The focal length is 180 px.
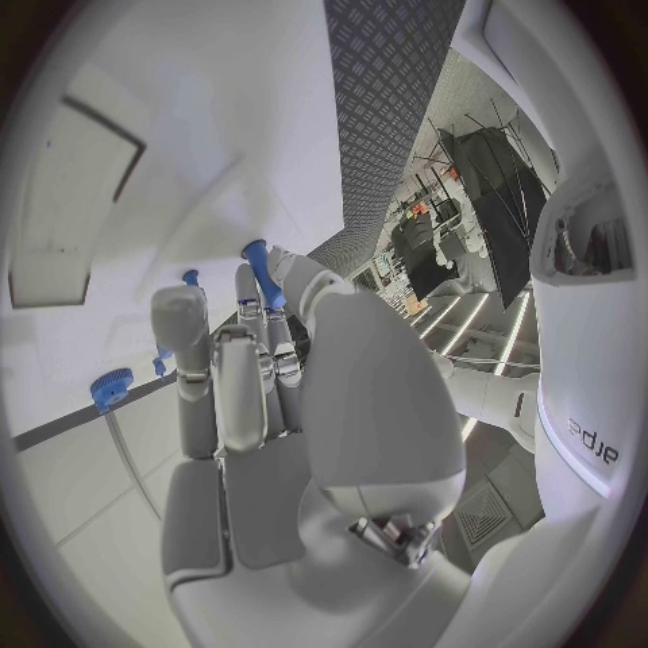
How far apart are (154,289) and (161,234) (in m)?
0.046

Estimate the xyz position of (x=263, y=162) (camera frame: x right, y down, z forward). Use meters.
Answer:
(-0.026, -0.063, 0.073)

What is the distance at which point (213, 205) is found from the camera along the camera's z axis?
0.076m

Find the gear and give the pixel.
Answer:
(111, 389)

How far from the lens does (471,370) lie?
33.6 cm

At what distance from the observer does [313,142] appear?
78mm

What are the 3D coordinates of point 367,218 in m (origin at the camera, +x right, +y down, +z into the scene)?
(0.069, -0.117, 0.230)

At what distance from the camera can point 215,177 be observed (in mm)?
63

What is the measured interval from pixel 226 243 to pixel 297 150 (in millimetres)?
65

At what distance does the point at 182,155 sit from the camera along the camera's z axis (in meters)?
0.045

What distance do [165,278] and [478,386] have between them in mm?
526

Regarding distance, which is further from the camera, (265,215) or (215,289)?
(215,289)

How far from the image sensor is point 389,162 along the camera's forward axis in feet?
0.436

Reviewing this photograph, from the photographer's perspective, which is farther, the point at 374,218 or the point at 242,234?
the point at 374,218

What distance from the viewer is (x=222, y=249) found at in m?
0.109

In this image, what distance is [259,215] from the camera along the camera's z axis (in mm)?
105

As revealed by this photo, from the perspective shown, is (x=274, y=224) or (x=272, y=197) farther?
(x=274, y=224)

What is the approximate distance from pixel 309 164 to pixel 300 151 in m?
0.013

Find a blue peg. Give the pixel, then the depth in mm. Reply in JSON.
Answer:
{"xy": [262, 274], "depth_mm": 125}
